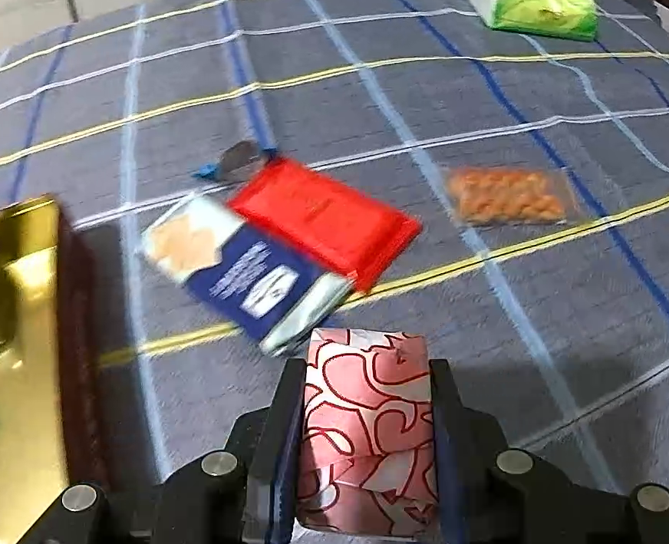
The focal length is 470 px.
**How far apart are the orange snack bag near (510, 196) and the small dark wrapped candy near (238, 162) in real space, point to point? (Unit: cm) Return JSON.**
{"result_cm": 17.8}

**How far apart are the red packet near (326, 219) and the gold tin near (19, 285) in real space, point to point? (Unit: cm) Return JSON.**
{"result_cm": 21.0}

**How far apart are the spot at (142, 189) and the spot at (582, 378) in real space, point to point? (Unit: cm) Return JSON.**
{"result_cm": 30.7}

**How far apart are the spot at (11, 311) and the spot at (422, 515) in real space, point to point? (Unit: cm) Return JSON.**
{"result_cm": 28.3}

